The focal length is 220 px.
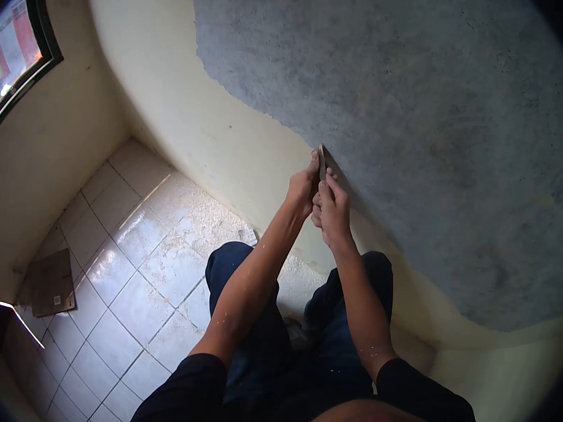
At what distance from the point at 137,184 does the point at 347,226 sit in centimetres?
126.9

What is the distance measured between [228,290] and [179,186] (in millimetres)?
982

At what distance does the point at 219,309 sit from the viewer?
344mm

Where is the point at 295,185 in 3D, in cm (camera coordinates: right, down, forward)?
(2.8, -5.3, 45.1)

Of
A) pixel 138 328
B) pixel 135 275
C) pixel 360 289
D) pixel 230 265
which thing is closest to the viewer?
pixel 360 289

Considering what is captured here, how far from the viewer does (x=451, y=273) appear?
47.7 cm

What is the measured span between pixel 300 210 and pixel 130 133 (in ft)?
4.727

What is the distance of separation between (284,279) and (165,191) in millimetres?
837

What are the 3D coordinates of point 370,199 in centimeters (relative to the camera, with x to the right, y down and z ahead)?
(21.4, -2.6, 48.9)

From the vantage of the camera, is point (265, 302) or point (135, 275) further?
point (135, 275)

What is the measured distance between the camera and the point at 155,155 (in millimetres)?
1205

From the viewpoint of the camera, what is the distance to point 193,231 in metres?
1.076

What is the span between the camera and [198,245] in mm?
1052

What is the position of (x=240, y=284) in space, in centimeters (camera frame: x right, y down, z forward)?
(-7.0, 12.9, 36.2)

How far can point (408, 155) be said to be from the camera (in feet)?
1.106

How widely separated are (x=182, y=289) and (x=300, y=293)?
23.23 inches

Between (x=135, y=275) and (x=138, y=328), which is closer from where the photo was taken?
(x=138, y=328)

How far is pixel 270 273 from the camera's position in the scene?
0.397 meters

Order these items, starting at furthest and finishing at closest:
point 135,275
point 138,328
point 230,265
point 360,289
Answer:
point 135,275 → point 138,328 → point 230,265 → point 360,289

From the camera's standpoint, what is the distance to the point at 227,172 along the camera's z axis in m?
0.815

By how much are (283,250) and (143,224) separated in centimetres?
98.5

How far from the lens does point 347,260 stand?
389 mm

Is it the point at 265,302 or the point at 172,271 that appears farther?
the point at 172,271
